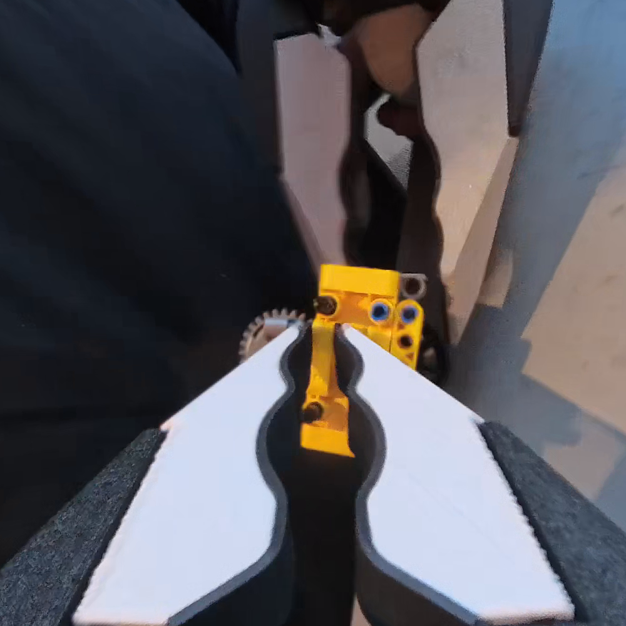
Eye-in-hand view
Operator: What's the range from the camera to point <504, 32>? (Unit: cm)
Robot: ~15 cm.
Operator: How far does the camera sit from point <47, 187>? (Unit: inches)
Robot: ~8 in.
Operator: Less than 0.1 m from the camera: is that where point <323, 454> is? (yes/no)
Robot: No.
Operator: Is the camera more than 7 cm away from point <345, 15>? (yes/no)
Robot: Yes.
